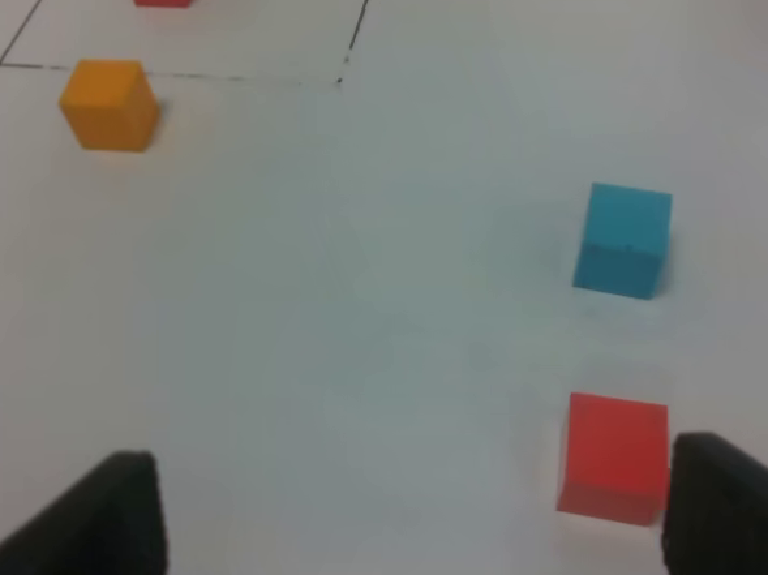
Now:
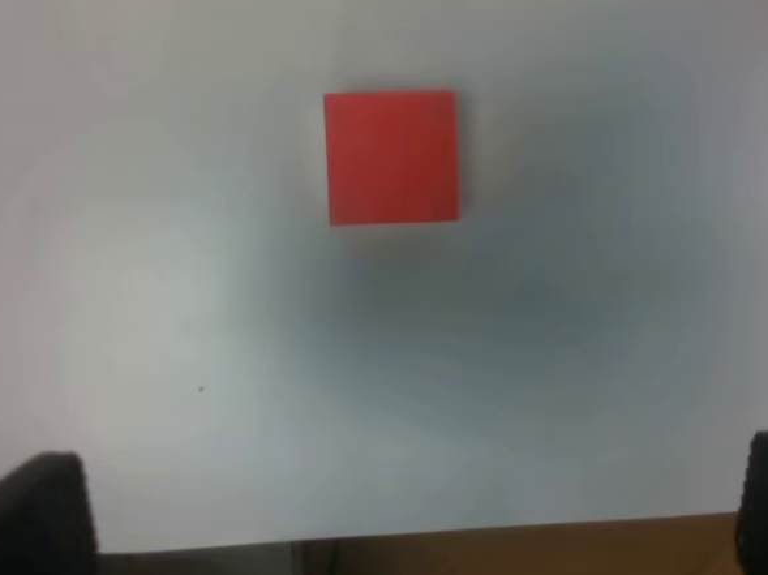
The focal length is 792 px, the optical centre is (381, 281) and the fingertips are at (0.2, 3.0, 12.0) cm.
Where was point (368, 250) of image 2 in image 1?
[581, 544]
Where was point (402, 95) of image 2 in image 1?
[627, 402]
